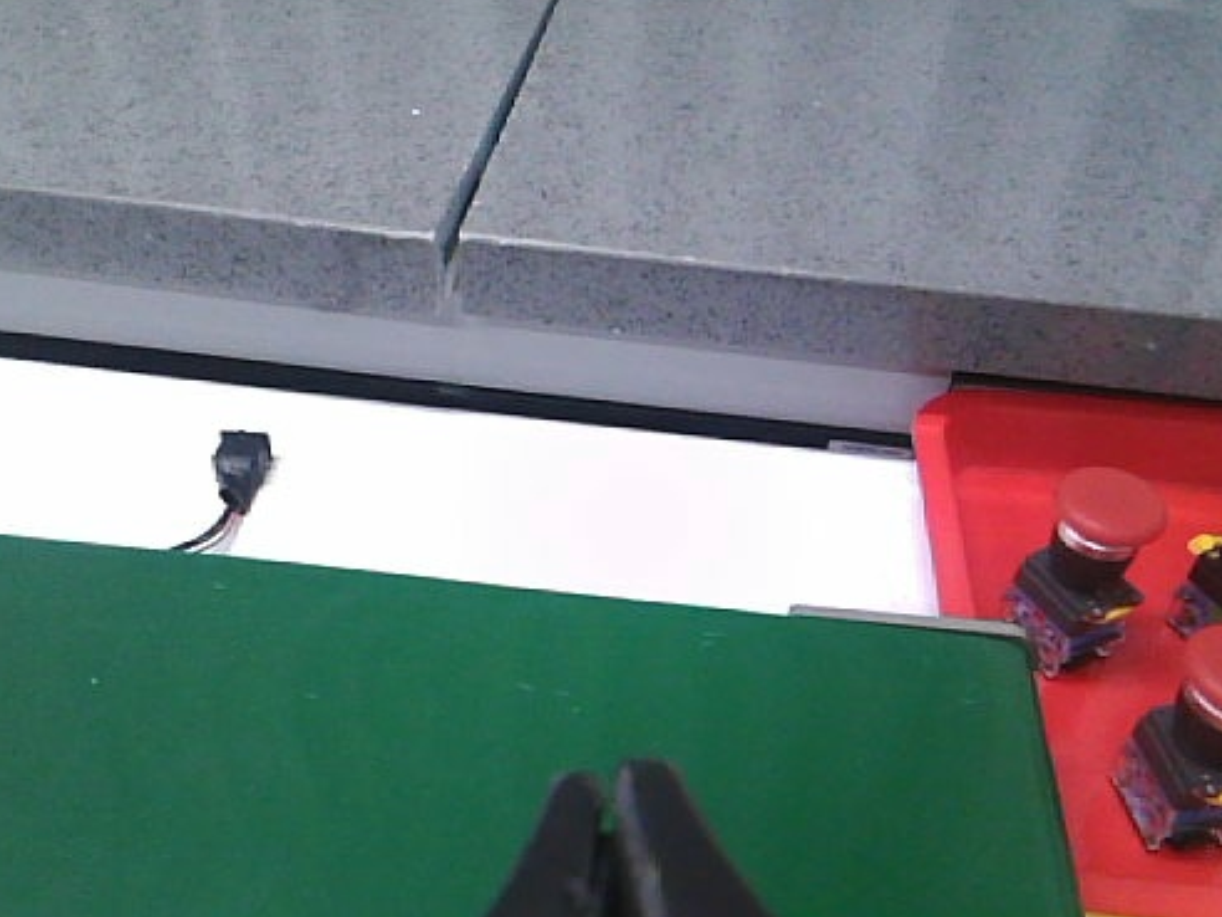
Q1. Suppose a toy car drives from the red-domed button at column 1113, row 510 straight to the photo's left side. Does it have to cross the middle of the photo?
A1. yes

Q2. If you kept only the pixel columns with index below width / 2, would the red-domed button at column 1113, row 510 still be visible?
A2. no

